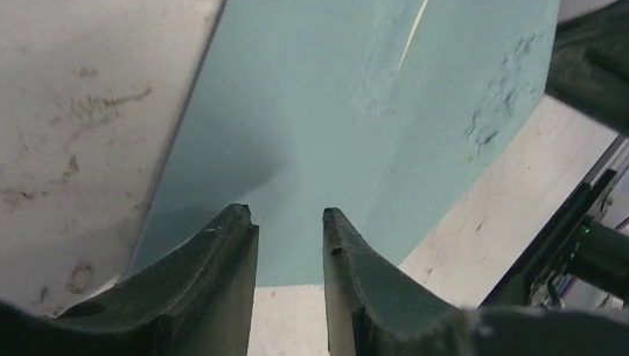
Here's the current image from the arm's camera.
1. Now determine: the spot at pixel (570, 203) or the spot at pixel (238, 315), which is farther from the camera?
I'd go with the spot at pixel (570, 203).
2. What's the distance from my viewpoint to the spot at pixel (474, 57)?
Maybe 224mm.
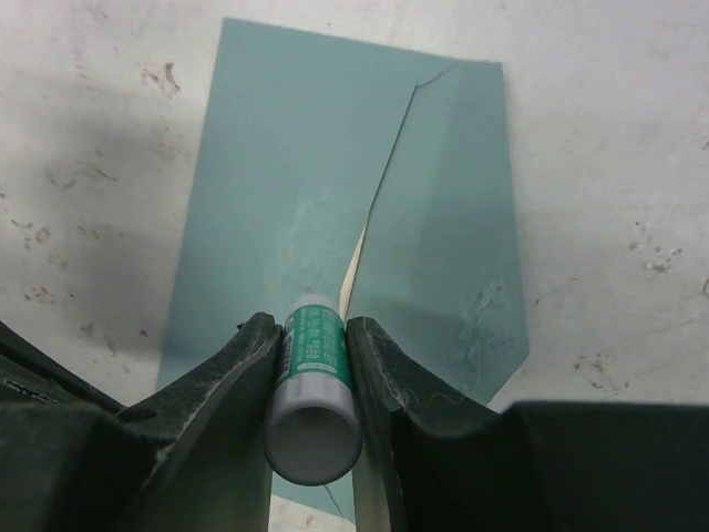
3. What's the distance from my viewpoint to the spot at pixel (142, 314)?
Maybe 241mm.
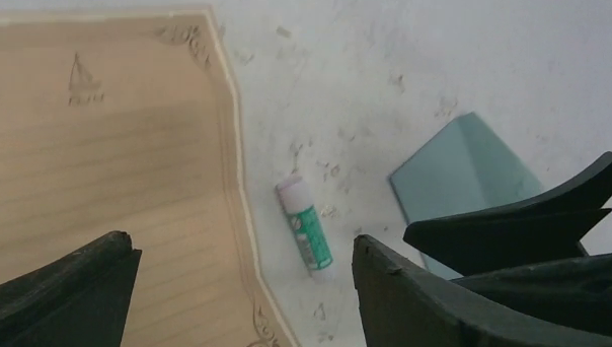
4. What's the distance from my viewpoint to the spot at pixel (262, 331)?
Maybe 308mm.
